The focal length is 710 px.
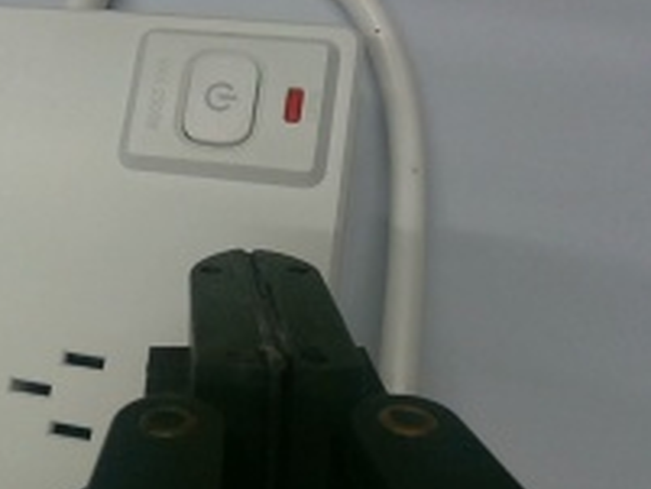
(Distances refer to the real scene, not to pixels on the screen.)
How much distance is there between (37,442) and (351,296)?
6.8 centimetres

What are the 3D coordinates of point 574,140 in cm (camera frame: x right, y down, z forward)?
(5.0, -2.1, 15.9)

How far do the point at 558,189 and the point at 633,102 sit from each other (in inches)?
0.97

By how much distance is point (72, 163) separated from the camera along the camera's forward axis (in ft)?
0.42

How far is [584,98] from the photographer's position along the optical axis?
16.1cm

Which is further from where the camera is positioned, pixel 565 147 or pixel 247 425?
pixel 565 147

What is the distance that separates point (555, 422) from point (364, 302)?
0.04m

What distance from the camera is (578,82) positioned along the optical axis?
0.533 ft

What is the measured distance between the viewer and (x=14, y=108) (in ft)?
0.43

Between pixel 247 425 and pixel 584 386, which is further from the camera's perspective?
pixel 584 386

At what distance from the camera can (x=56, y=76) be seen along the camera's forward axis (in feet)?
0.44

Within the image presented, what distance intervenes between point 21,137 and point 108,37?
26 mm

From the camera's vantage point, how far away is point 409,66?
15.7cm

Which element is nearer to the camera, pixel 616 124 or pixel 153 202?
pixel 153 202

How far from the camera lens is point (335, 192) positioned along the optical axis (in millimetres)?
129

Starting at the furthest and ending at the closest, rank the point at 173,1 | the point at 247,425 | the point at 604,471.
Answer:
the point at 173,1 → the point at 604,471 → the point at 247,425

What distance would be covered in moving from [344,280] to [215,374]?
8.2 cm

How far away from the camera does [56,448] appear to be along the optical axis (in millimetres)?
116

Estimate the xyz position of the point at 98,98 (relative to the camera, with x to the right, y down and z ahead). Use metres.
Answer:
(-0.044, -0.028, 0.132)

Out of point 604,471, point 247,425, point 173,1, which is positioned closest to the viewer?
point 247,425

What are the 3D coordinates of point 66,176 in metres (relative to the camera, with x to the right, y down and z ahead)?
(-0.049, -0.013, 0.128)

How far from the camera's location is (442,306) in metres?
0.15
